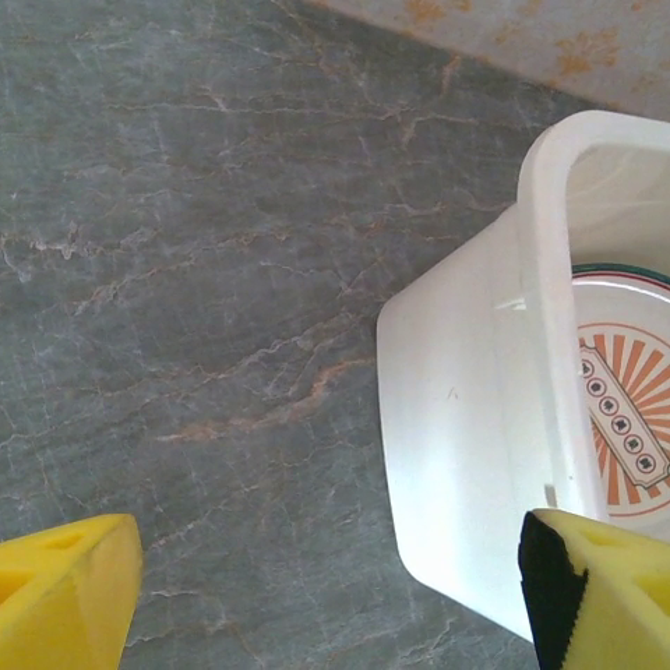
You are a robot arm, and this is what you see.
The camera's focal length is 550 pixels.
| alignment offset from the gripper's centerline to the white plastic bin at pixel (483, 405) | 7 centimetres right; 6 centimetres down |
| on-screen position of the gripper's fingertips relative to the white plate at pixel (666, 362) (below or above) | below |
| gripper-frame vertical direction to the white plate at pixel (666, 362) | down |
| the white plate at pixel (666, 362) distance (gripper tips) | 32 centimetres |
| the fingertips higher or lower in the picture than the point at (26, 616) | higher |
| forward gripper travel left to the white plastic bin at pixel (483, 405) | 14 centimetres |
